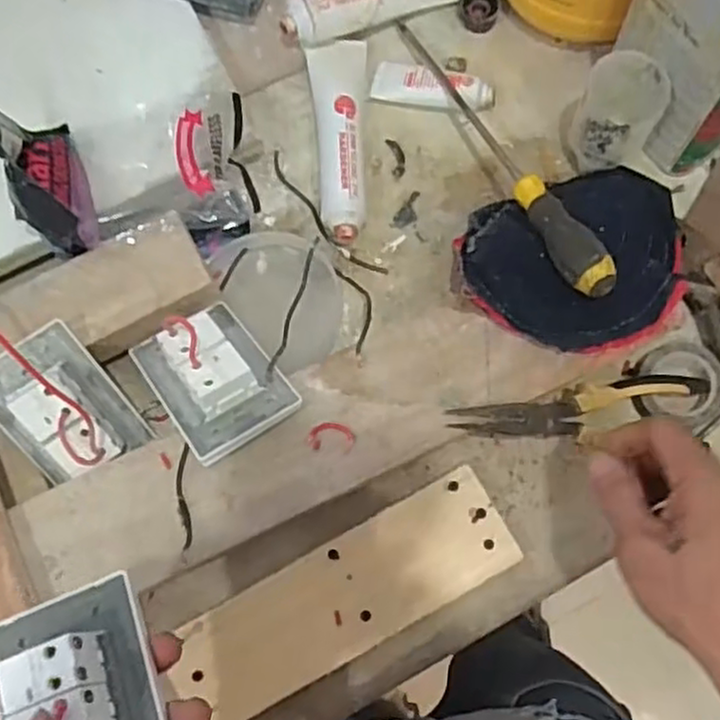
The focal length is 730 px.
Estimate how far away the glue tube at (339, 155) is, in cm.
57.4
